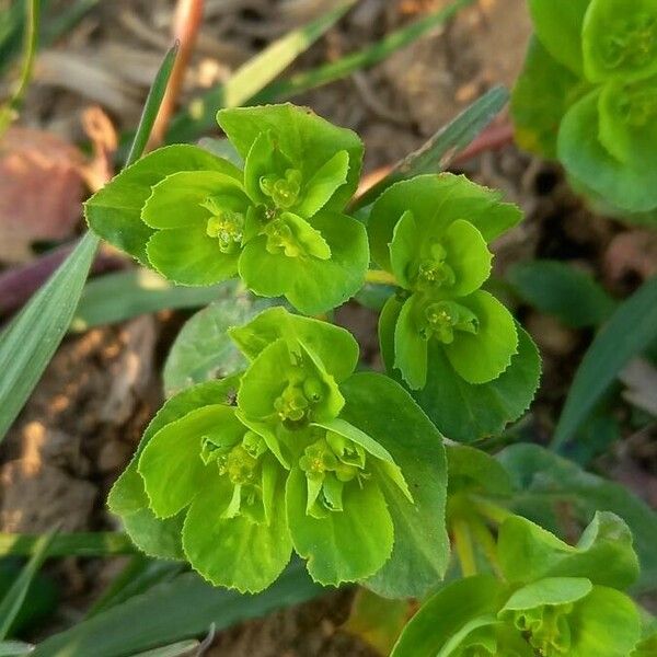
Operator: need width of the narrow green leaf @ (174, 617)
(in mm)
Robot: 6 mm
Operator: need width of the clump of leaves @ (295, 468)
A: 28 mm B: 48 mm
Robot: A
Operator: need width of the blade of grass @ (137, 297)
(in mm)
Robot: 6 mm
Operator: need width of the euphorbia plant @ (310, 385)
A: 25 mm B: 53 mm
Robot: B
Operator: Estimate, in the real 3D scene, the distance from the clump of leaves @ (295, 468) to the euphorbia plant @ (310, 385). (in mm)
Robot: 8 mm
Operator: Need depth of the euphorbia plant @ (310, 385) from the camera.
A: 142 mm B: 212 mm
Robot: A
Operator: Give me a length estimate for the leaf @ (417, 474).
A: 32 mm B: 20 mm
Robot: B
